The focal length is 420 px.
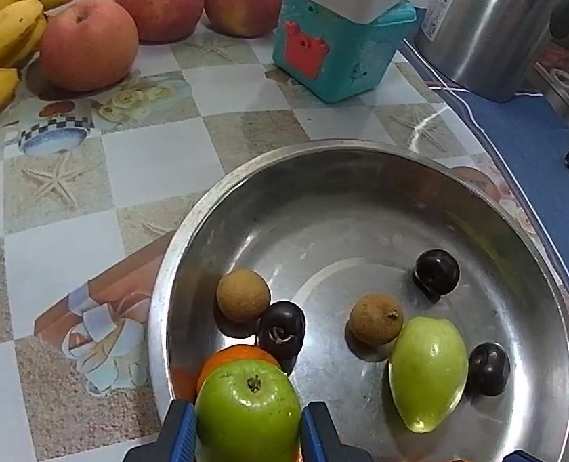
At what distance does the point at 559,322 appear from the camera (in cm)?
20.8

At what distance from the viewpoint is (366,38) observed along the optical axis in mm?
257

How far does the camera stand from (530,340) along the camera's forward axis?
219 millimetres

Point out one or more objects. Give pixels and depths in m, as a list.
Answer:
- teal box (338, 43): 0.263 m
- green fruit (246, 432): 0.108 m
- steel bowl (534, 300): 0.223 m

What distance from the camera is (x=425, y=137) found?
0.313 meters

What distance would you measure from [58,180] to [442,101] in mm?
319

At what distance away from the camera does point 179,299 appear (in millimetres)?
172

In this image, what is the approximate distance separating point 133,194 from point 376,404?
174 mm

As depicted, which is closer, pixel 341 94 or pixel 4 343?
pixel 4 343

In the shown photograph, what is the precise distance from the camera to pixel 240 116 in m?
0.279

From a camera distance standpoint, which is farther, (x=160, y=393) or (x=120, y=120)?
(x=120, y=120)

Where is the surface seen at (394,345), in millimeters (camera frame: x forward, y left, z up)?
(191, -54, -54)

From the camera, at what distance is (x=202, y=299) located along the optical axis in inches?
7.35

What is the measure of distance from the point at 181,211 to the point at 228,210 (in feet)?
0.131

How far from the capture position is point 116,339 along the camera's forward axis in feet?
0.594

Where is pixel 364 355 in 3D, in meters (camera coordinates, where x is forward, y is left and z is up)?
(0.204, -0.042, -0.063)

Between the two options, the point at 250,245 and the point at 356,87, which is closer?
the point at 250,245

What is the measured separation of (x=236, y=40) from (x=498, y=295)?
0.291m
